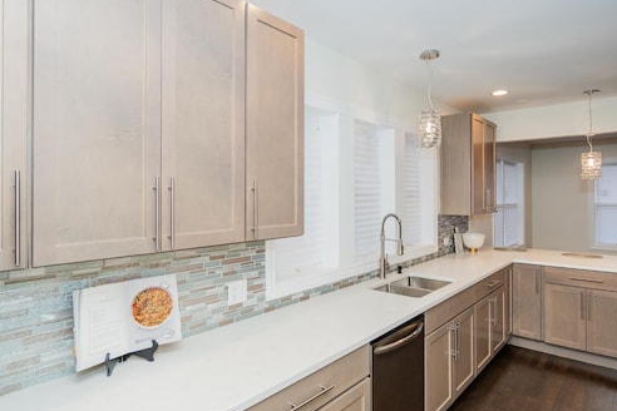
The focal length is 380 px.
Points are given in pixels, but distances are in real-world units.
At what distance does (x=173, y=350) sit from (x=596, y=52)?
3279 millimetres

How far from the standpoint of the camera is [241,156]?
5.13ft

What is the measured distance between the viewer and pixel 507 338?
3.66 metres

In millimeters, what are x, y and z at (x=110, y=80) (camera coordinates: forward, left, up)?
(1180, 611, 389)

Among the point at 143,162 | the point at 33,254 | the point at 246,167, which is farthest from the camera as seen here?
the point at 246,167

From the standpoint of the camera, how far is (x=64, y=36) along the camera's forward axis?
1.09m

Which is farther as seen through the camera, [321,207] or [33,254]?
[321,207]

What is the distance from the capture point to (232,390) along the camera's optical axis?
51.2 inches

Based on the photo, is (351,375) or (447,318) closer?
(351,375)

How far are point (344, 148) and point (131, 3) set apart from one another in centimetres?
167

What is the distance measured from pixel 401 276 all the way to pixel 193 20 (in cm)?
238

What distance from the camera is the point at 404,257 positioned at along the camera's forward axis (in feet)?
10.9

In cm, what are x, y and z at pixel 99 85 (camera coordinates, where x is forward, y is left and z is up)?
(116, 63, 37)

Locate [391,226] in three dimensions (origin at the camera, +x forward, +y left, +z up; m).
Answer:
(3.34, -0.75, -0.18)

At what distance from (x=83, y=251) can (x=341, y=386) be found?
1152mm

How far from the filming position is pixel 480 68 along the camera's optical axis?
294 cm

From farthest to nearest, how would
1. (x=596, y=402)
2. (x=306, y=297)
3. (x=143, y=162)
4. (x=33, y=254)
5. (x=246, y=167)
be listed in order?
1. (x=596, y=402)
2. (x=306, y=297)
3. (x=246, y=167)
4. (x=143, y=162)
5. (x=33, y=254)

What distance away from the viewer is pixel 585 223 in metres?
6.21

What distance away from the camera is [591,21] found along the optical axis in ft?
7.06

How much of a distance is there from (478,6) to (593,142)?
5376 millimetres

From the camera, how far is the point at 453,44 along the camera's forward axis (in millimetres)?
2510

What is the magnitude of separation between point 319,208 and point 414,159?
5.05 ft

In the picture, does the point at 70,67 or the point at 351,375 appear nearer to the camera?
the point at 70,67
